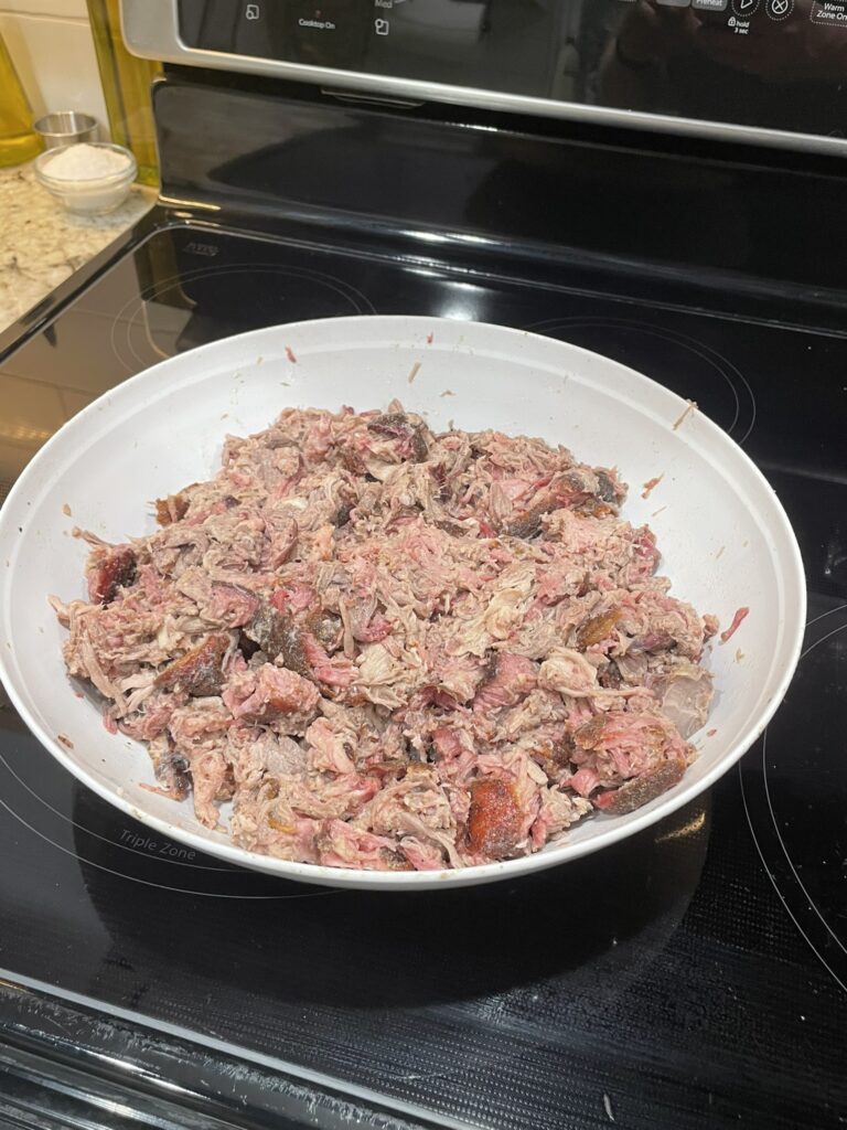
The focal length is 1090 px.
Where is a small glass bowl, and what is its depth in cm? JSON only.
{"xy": [89, 188], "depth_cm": 88.8}
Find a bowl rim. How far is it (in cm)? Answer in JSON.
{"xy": [84, 181], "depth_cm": 88.8}
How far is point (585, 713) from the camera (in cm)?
56.2
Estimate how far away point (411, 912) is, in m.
0.53
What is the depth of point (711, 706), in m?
0.57
